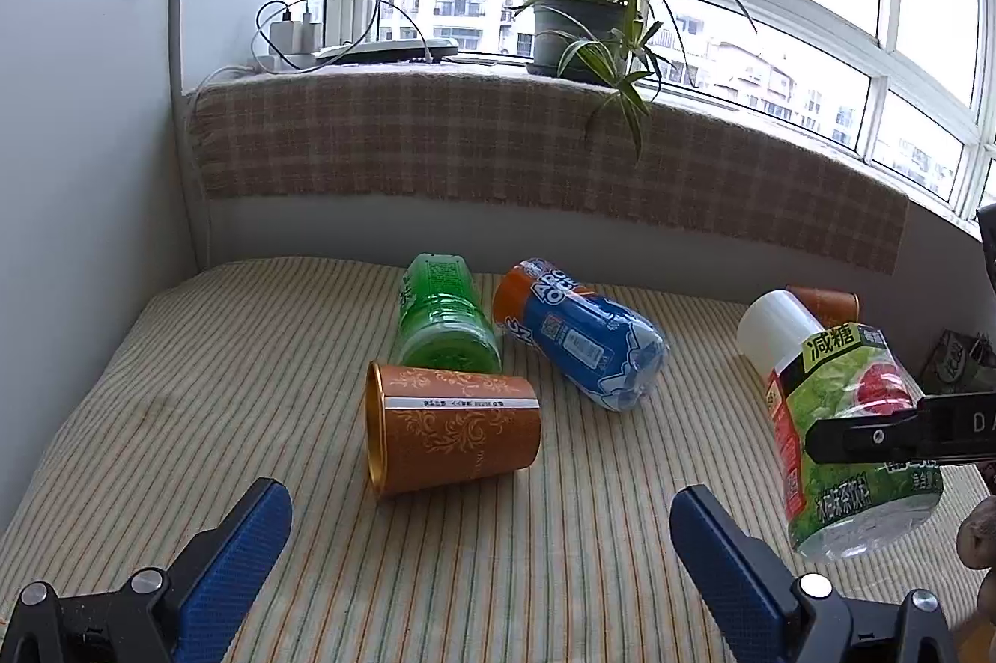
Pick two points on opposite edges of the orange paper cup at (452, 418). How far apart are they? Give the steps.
True span ≈ 5.7 cm
Edge pixels: (450, 371), (456, 483)
Span in the image = √((456 - 450)² + (483 - 371)²) = 112 px
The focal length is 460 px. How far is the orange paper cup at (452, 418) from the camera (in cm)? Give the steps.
Distance = focal length · true span / span in the image = 460 · 5.7 / 112 = 23.4 cm
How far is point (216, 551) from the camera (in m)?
0.074
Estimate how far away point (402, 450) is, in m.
0.205
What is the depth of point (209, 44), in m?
0.395
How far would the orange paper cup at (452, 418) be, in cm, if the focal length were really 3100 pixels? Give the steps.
Distance = focal length · true span / span in the image = 3100 · 5.7 / 112 = 157.8 cm
